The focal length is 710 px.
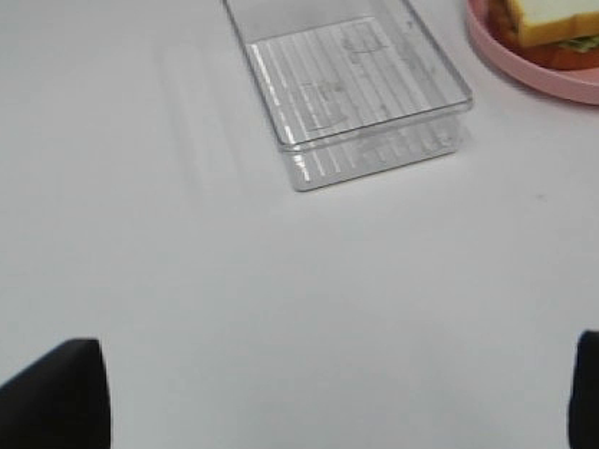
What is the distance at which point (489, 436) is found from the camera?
0.364 metres

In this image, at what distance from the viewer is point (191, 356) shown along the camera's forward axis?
1.338 feet

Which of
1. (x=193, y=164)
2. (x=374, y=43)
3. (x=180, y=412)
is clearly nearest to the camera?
(x=180, y=412)

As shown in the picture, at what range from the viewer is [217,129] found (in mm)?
524

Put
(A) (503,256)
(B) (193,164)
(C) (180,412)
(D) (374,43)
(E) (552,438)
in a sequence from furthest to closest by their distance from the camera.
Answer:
(D) (374,43) → (B) (193,164) → (A) (503,256) → (C) (180,412) → (E) (552,438)

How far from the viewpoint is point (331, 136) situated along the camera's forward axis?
17.50 inches

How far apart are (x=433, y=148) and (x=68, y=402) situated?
0.402 meters

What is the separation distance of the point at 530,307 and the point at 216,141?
24.8 centimetres

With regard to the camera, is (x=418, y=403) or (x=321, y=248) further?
(x=321, y=248)

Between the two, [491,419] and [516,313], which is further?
[516,313]

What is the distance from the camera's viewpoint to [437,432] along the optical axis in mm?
368

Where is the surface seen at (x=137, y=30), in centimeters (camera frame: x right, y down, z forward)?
(-13.8, -16.5, 60.7)

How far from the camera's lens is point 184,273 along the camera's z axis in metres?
0.445

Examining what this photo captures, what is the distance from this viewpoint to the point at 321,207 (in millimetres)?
469

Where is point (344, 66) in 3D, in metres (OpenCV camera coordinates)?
(0.035, -0.126, 0.558)

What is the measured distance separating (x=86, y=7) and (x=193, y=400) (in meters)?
0.398

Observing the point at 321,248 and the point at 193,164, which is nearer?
the point at 321,248

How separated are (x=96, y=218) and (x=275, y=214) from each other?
4.63 inches

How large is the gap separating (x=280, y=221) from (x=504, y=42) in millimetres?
231

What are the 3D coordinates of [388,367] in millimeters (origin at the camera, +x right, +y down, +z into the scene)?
(49, 79, 393)

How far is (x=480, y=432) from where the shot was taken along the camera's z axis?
366mm

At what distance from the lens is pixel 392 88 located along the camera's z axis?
0.537m

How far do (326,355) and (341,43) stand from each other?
0.283 metres
